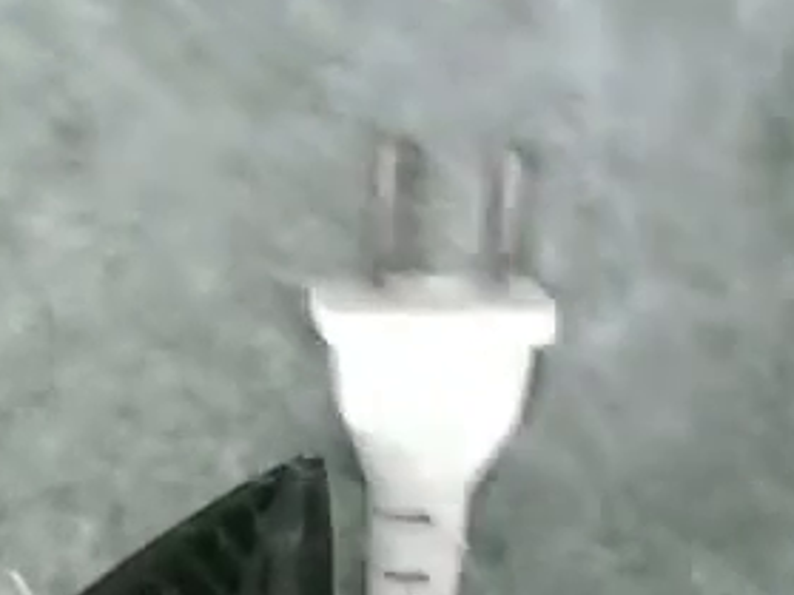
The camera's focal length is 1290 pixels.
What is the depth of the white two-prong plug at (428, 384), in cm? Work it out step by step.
Physical size ~ 2.1 cm
Edge pixels: (337, 402), (530, 365)
Size in the image = sqrt((530 - 337)**2 + (402 - 365)**2) = 197 px
Depth = focal length * physical size / size in the image = 1290 * 2.1 / 197 = 13.8 cm
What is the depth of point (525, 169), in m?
0.14
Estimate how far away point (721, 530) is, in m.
0.16
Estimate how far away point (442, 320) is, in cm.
13.3
